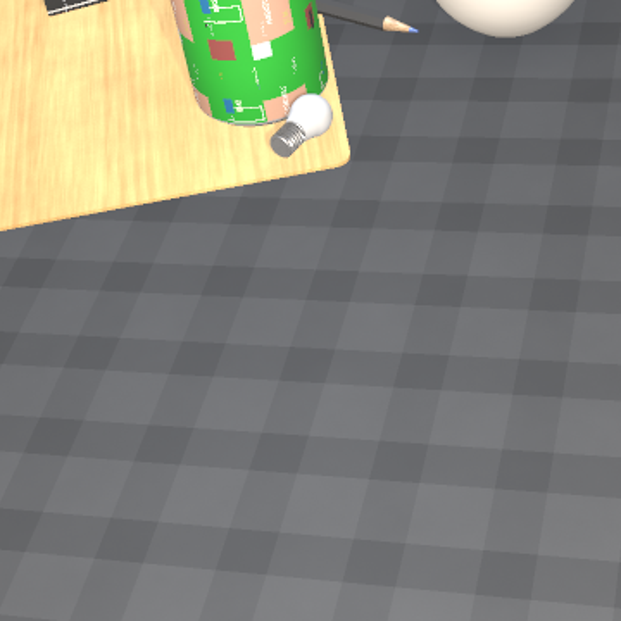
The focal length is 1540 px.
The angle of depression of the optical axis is 42 degrees.
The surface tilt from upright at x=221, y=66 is 0 degrees.
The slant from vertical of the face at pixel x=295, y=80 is 0 degrees.
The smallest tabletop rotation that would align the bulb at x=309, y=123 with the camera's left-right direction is 56 degrees.
